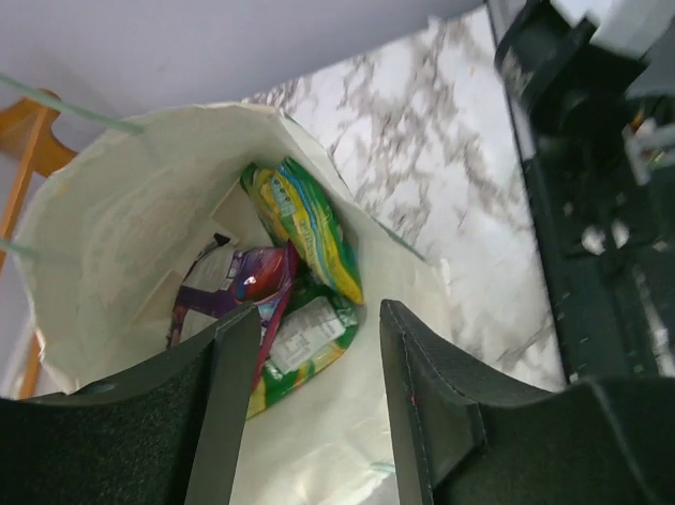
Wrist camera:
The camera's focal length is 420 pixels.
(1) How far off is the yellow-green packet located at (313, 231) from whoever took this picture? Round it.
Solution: 32 cm.
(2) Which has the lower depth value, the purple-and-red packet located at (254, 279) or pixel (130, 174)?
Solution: Pixel (130, 174).
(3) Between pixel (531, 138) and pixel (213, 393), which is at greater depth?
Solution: Pixel (531, 138).
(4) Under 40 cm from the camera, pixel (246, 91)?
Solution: No.
